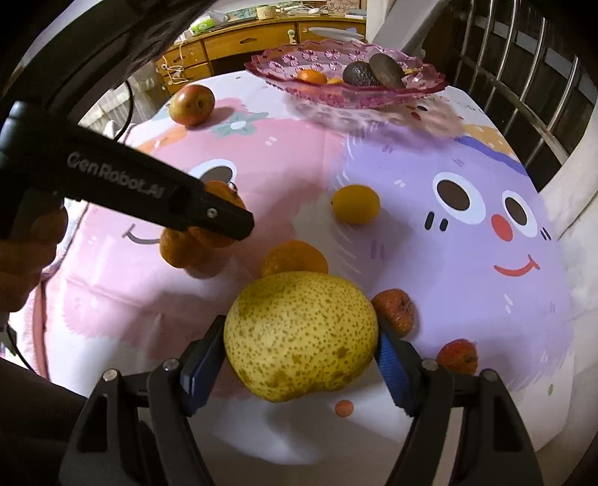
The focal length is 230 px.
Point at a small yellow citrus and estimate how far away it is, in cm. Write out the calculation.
Position in the image: (355, 205)
Endpoints: (331, 205), (380, 205)
Apparent size = 380 - 331 = 49 px
Actual size ~ 3.7 cm
Depth = focal length * actual size / apparent size = 230 * 3.7 / 49 = 17.4 cm
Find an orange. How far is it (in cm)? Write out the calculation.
Position in the image: (295, 258)
Endpoints: (264, 258), (323, 255)
Apparent size = sqrt((323 - 264)**2 + (258 - 255)**2) = 59 px
Actual size ~ 3.7 cm
Depth = focal length * actual size / apparent size = 230 * 3.7 / 59 = 14.4 cm
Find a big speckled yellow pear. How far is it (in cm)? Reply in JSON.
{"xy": [301, 335], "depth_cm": 8.6}
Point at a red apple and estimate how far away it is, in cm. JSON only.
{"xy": [193, 105], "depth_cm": 23.7}
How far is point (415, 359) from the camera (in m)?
0.079
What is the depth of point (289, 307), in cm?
9.3
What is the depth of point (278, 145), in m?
0.232
